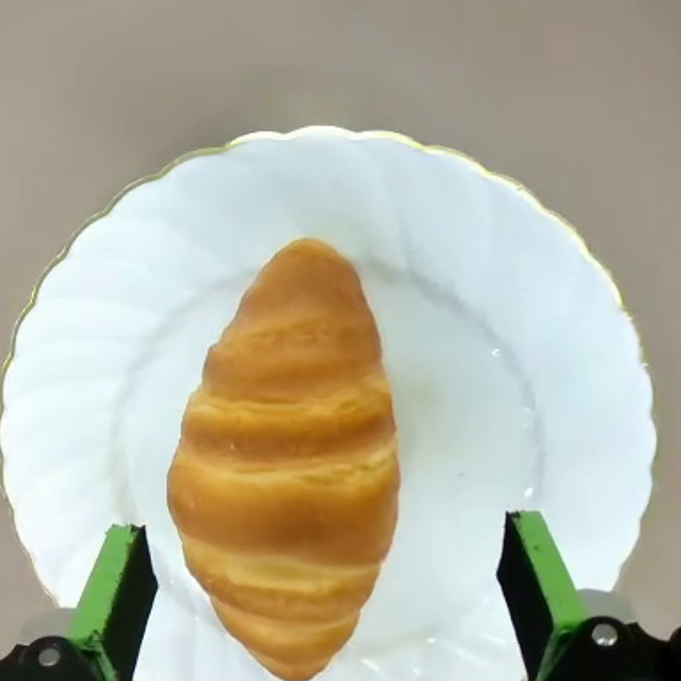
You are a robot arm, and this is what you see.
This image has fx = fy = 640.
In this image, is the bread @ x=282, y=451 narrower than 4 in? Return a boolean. true
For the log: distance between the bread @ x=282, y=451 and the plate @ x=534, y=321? 3.4 in
